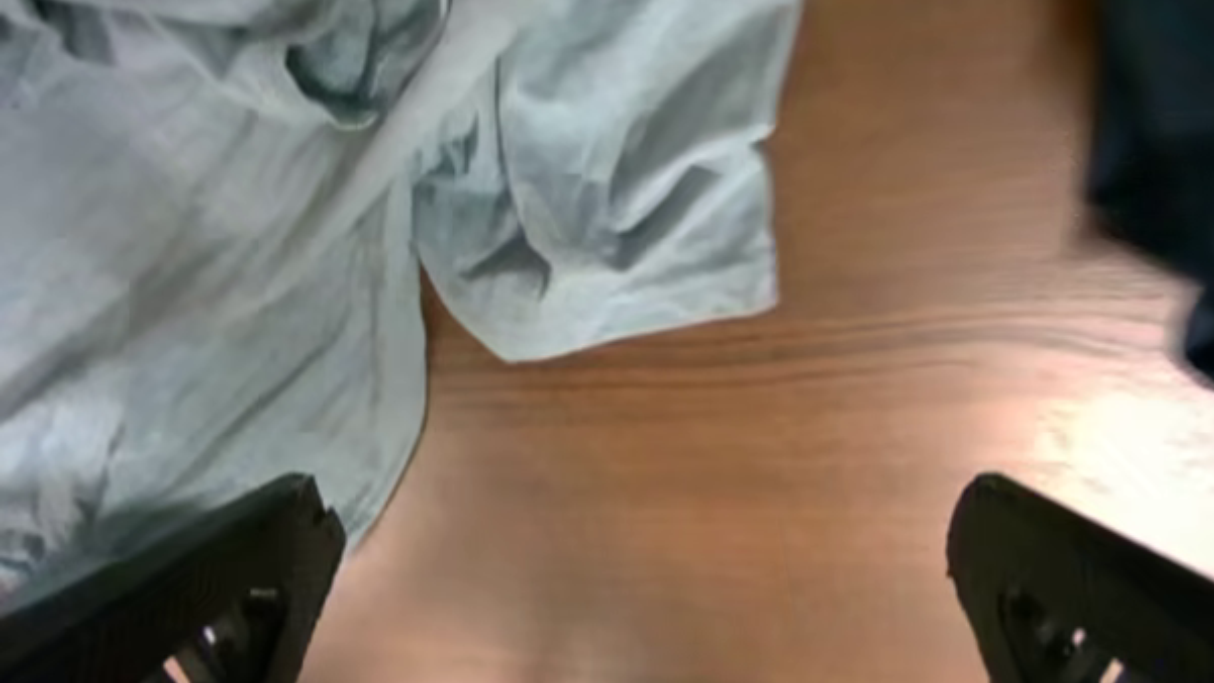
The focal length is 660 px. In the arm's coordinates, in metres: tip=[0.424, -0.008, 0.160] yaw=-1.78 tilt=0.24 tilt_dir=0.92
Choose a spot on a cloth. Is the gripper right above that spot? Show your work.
Cloth: pixel (275, 134)
Spot straight below the gripper: (738, 298)
Offset right in the picture ~ -0.183 m
Offset up in the picture ~ 0.058 m
Picture right, in the arm's axes = (cos(yaw), sin(yaw)) = (cos(-1.78), sin(-1.78)) = (-0.208, -0.978)
Picture up, in the arm's axes = (-sin(yaw), cos(yaw)) = (0.978, -0.208)
Move = offset right * picture right + offset up * picture up = -0.183 * (-0.208, -0.978) + 0.058 * (0.978, -0.208) = (0.095, 0.167) m
Target = tip + move = (0.424, -0.008) + (0.095, 0.167) = (0.519, 0.159) m
Length of the move = sqrt(0.095**2 + 0.167**2) = 0.192 m
Lined up (within 0.02 m)? 0.192 >= 0.02, so no
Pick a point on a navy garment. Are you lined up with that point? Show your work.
Navy garment: pixel (1192, 150)
Spot straight below the gripper: (738, 298)
Offset right in the picture ~ 0.115 m
Offset up in the picture ~ 0.057 m
Picture right, in the arm's axes = (cos(yaw), sin(yaw)) = (cos(-1.78), sin(-1.78)) = (-0.208, -0.978)
Picture up, in the arm's axes = (-sin(yaw), cos(yaw)) = (0.978, -0.208)
Move = offset right * picture right + offset up * picture up = 0.115 * (-0.208, -0.978) + 0.057 * (0.978, -0.208) = (0.032, -0.124) m
Target = tip + move = (0.424, -0.008) + (0.032, -0.124) = (0.456, -0.132) m
Length of the move = sqrt(0.032**2 + (-0.124)**2) = 0.128 m
Lined up (within 0.02 m)? 0.128 >= 0.02, so no
